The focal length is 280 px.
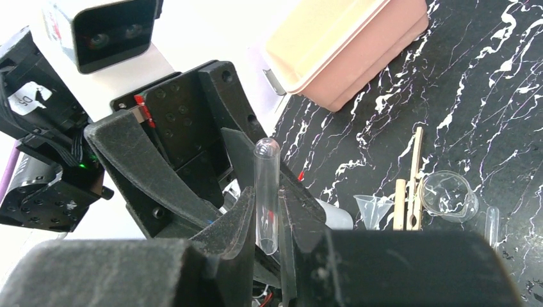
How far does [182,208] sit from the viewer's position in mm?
142

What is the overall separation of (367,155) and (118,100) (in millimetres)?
450

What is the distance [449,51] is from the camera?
47.6 cm

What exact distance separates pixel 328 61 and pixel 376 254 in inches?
19.01

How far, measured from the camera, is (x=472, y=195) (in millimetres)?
379

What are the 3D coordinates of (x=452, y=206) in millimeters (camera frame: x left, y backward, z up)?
(-257, -392, -72)

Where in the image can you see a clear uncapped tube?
(266, 192)

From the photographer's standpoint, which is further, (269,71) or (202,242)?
(269,71)

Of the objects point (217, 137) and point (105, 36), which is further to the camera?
point (217, 137)

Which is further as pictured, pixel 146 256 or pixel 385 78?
pixel 385 78

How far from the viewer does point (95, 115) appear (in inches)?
6.04

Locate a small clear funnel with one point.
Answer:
[374, 208]

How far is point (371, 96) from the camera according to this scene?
21.85 inches

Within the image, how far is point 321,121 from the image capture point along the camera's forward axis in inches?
24.58

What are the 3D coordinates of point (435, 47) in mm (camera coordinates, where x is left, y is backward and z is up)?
(-295, -495, 196)

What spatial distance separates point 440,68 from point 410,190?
223mm

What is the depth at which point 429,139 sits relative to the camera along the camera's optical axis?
446mm

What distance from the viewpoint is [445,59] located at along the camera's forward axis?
0.476 metres

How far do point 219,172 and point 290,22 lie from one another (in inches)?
20.24
